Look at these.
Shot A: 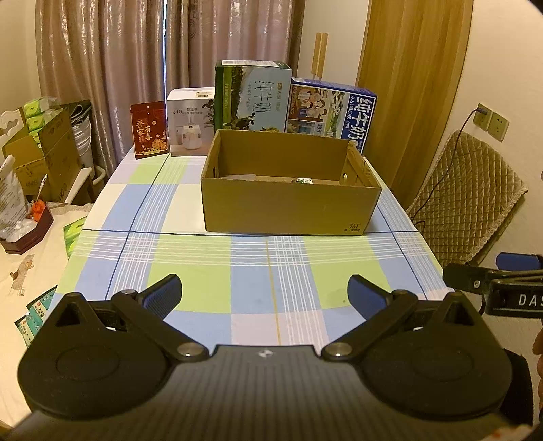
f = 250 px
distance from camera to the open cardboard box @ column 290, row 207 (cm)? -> Looks like 46.3 cm.
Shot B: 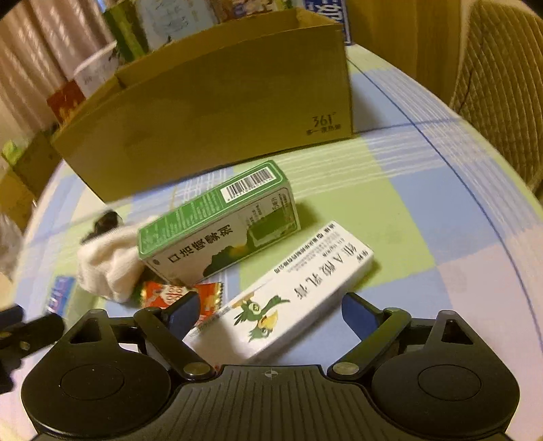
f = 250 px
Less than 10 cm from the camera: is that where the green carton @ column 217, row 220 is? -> No
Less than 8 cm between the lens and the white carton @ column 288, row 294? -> No
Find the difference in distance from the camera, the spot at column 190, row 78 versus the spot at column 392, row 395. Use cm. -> Approximately 13.8 cm.
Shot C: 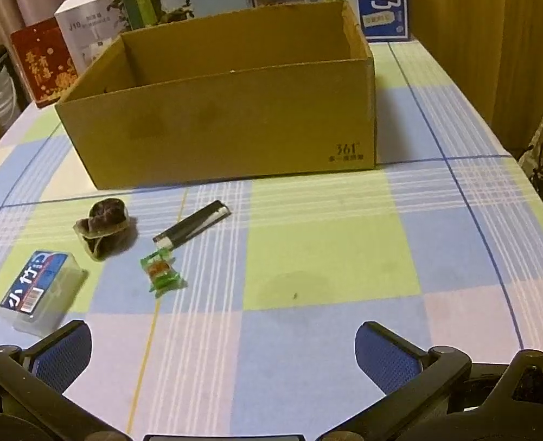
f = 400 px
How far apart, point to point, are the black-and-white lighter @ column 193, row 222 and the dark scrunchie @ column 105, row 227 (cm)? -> It comes to 8.7 cm.
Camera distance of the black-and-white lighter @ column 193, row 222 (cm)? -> It's about 40.0 cm away.
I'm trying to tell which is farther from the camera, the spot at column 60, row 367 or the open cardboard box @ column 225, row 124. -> The open cardboard box @ column 225, row 124 lies farther out.
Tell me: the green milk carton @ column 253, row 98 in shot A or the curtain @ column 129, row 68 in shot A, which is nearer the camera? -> The green milk carton is closest.
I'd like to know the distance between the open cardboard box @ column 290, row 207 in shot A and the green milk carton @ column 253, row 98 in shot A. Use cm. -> 35.3 cm
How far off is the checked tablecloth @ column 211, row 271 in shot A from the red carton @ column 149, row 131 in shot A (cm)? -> approx 47.2 cm
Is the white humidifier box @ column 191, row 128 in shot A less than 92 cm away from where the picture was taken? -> Yes
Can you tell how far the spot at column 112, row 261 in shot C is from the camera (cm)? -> Depth: 38.5 cm.
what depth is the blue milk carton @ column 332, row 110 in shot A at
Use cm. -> Roughly 70.6 cm.
